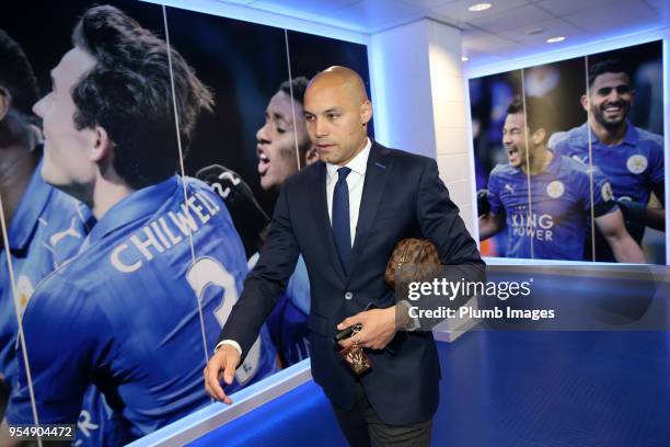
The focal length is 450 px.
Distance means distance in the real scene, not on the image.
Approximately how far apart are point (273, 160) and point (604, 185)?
4.71 m

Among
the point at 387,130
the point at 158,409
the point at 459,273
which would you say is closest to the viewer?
the point at 459,273

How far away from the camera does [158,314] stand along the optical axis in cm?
280

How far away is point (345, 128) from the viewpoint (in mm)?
1263

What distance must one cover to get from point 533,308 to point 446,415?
237 centimetres

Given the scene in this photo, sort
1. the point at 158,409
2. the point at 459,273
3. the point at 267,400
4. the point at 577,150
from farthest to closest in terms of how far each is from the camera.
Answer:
the point at 577,150, the point at 267,400, the point at 158,409, the point at 459,273

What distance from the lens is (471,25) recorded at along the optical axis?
4387mm

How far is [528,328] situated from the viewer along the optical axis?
443 centimetres

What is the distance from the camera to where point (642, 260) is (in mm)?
5773

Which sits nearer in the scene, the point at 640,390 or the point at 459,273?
the point at 459,273

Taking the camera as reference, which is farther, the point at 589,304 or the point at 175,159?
the point at 589,304

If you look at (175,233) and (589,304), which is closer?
(175,233)

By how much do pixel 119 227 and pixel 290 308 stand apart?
4.71 feet

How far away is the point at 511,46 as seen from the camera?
17.9 feet

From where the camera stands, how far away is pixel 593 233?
237 inches

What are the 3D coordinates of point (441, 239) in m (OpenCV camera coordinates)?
(0.29, 0.04, 1.23)

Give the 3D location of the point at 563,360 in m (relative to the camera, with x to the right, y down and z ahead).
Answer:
(1.81, 1.09, 3.54)

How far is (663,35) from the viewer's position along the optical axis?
17.6ft

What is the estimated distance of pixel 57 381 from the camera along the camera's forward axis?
2.40m

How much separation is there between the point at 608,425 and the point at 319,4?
3430 mm

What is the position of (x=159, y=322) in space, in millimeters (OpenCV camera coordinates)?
(-1105, 623, 2807)

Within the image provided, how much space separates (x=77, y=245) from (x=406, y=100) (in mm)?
3046

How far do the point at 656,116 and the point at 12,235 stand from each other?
21.8ft
